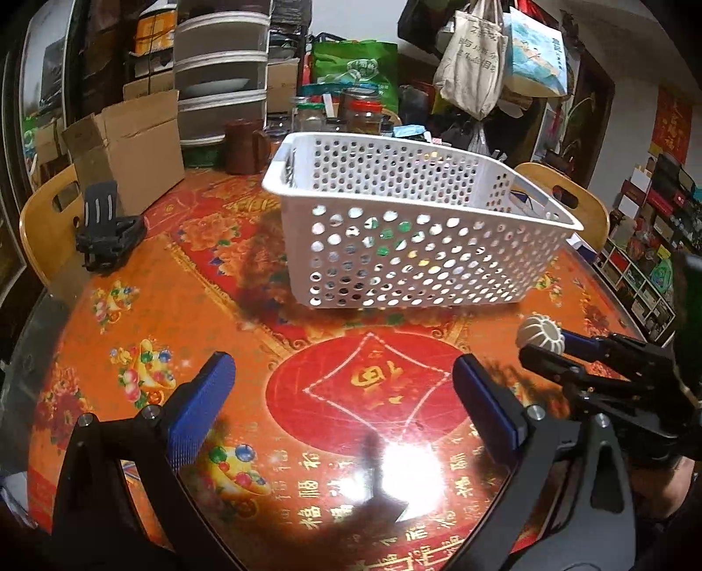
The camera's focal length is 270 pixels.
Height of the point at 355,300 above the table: 1.0 in
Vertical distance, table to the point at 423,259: 2.9 in
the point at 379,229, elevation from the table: 4.0 in
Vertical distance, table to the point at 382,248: 3.3 in
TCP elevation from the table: 3.1 in
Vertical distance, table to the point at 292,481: 0.0 in
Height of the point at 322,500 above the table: 0.0 in
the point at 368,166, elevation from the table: 3.1 in
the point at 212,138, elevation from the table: 2.6 in
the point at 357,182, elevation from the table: 2.2 in
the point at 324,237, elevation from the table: 3.6 in
